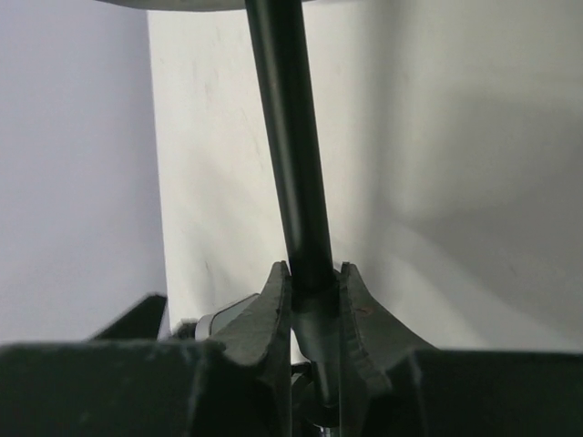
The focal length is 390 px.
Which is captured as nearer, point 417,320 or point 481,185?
point 481,185

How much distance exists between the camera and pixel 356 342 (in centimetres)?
7.5

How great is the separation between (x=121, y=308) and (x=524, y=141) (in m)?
0.600

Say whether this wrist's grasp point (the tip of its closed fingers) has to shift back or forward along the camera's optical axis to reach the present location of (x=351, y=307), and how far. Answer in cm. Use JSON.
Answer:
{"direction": "back", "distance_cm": 5.2}

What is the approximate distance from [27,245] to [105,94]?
21.0 cm

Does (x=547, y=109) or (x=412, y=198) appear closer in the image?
(x=547, y=109)

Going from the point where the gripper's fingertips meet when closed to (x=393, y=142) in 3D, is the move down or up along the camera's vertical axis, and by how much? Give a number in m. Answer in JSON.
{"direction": "up", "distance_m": 0.047}

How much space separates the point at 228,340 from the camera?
7.8cm

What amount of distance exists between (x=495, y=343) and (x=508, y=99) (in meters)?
0.077

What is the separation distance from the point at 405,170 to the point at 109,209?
0.484 metres

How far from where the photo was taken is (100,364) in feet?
0.111

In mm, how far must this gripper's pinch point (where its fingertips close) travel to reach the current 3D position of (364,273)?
36

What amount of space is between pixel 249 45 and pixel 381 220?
135 millimetres

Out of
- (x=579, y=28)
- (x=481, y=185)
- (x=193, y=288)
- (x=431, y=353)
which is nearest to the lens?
(x=431, y=353)

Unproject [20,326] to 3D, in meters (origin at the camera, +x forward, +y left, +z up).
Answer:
(0.535, 0.353, -0.141)

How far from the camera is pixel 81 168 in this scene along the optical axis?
50.5cm

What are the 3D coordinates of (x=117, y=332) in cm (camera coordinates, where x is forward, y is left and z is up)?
(32.7, 14.2, -9.2)

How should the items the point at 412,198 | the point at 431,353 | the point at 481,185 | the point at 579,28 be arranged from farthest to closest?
the point at 412,198
the point at 481,185
the point at 579,28
the point at 431,353

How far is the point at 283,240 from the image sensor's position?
0.761ft

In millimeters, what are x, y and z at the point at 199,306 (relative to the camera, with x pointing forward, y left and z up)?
(398, 93, -87)

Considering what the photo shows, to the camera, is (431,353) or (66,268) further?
(66,268)

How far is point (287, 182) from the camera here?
119 millimetres

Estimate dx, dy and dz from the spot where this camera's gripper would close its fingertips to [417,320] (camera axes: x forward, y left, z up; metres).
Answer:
(0.003, -0.042, -0.022)

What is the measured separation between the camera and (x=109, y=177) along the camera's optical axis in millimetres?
523

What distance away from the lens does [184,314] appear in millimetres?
456

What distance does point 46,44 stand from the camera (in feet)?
1.465

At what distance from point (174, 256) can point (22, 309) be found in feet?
0.793
